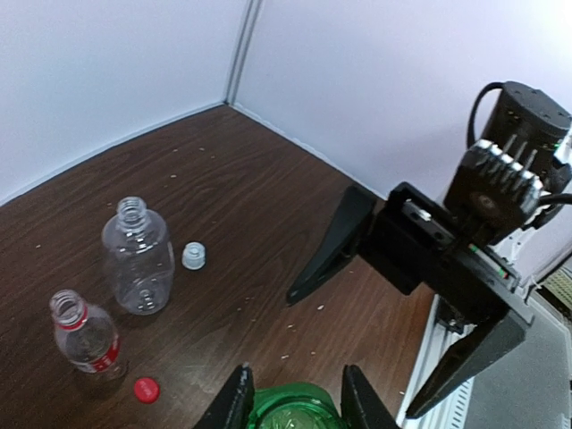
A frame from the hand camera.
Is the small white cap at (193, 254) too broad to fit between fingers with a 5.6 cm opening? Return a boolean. false
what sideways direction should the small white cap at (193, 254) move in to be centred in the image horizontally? right
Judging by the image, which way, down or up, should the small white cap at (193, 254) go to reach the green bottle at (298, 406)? down
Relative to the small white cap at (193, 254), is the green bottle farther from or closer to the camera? closer
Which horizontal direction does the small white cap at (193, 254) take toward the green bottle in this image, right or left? right
